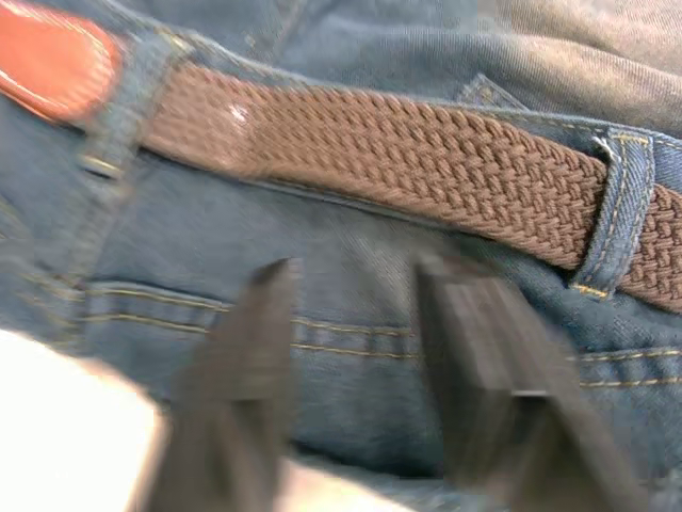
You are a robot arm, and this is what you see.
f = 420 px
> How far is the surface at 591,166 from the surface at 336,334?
roughly 7.6 centimeters
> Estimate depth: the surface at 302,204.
Depth: 11.8 centimeters.
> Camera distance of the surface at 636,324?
The surface at 636,324 sits about 9.6 centimeters away.
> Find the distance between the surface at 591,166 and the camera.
Approximately 10.0 centimeters.
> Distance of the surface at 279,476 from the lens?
Its depth is about 7.2 centimeters.
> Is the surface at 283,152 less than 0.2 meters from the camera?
Yes.
